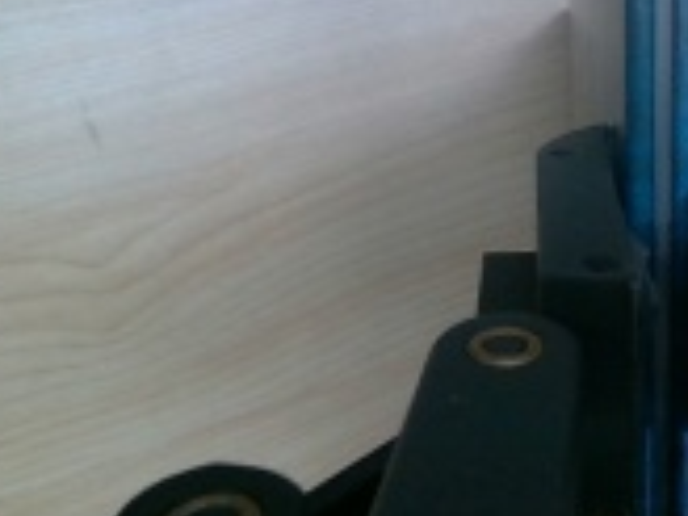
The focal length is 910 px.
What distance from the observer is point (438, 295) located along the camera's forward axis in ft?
1.24

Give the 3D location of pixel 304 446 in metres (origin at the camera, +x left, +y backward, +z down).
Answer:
(0.013, -0.385, 0.075)

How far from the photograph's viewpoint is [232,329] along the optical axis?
15.04 inches

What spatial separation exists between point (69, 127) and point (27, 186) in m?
0.03

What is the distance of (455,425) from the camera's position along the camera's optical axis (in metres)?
0.07

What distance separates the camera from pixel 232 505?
6.7 centimetres

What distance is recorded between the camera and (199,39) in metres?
0.37

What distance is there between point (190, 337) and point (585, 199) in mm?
303

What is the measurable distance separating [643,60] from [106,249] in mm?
314

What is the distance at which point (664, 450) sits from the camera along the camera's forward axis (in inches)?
3.64

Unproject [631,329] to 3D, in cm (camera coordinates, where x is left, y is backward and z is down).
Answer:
(-2.6, -8.0, 0.7)

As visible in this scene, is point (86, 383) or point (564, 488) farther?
point (86, 383)

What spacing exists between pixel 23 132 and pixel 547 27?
0.680 feet

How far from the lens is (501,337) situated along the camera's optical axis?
0.256 ft

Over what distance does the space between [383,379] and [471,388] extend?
0.31 m

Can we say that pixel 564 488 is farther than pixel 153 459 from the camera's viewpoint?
No

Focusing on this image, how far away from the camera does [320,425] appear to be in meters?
0.38

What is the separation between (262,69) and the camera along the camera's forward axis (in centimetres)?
37.3

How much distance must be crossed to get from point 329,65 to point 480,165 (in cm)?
7.3

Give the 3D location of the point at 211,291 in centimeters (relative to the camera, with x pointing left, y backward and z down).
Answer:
(4.9, -38.1, 1.3)
